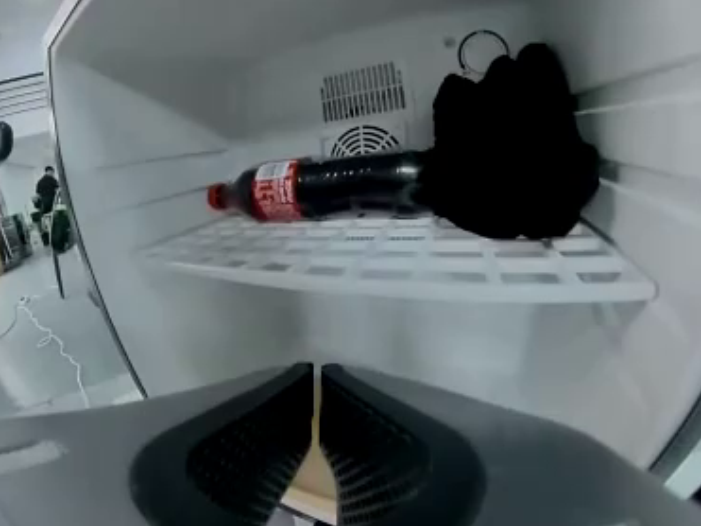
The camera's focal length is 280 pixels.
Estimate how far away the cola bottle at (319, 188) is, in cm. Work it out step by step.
Actual size ≈ 5.2 cm
Edges: (318, 159), (321, 218)
Size in the image = √((321 − 318)² + (218 − 159)²) = 59 px
Depth = focal length × actual size ÷ size in the image = 280 × 5.2 ÷ 59 = 24.7 cm
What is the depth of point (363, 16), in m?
0.227
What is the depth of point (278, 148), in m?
0.331
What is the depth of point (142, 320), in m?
0.246
